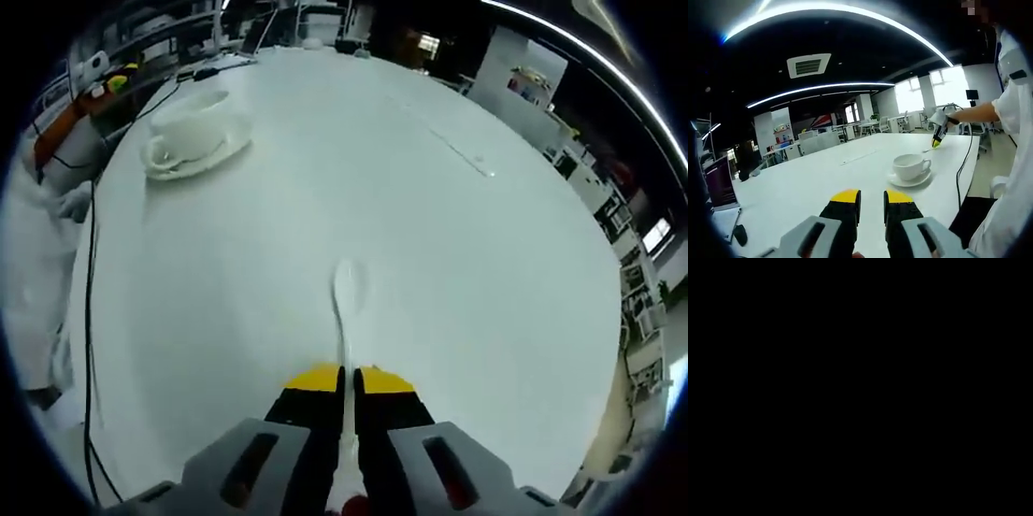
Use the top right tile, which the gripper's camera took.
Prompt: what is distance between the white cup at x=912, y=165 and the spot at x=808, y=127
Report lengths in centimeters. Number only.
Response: 528.5

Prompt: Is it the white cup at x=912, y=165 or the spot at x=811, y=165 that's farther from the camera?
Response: spot at x=811, y=165

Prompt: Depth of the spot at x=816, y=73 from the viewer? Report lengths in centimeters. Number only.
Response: 236.8

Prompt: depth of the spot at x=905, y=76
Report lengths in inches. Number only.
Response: 172.4

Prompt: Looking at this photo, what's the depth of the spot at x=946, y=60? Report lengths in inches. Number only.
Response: 92.8

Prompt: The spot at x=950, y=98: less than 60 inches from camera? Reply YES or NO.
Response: NO.

